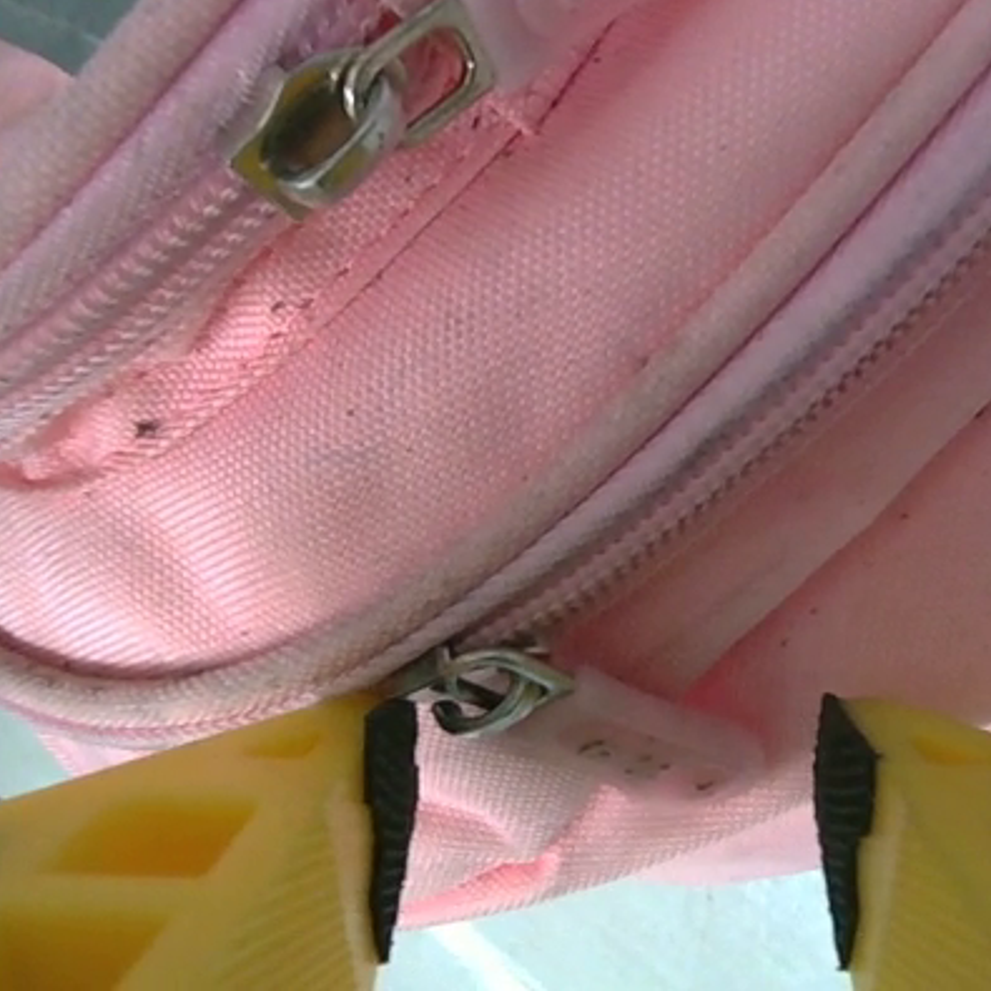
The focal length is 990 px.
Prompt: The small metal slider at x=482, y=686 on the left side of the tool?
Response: yes

